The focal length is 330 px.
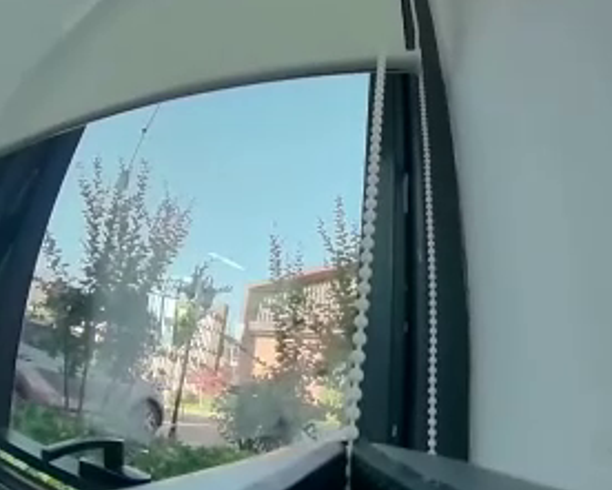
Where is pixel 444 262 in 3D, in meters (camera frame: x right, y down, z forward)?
(0.096, 0.011, 0.221)

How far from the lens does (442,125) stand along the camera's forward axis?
0.911ft

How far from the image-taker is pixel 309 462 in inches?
3.07

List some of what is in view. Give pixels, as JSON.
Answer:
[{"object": "bead chain", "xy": [366, 245]}]

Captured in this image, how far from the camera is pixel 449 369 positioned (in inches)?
7.45

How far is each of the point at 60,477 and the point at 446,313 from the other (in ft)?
1.810

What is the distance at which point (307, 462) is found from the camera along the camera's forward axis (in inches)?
3.07

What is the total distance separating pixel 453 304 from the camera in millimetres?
207

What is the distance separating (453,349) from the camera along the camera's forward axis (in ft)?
0.638

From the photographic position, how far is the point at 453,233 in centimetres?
22.9

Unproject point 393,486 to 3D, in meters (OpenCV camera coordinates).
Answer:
(0.020, 0.060, 0.068)

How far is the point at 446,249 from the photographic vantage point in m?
0.225
